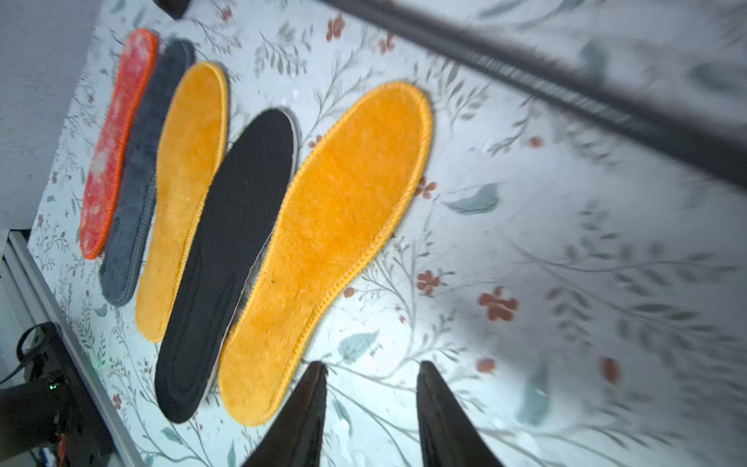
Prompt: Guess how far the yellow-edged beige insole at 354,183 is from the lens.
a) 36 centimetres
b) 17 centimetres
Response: b

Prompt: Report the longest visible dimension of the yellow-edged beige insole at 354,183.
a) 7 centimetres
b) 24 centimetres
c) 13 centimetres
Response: b

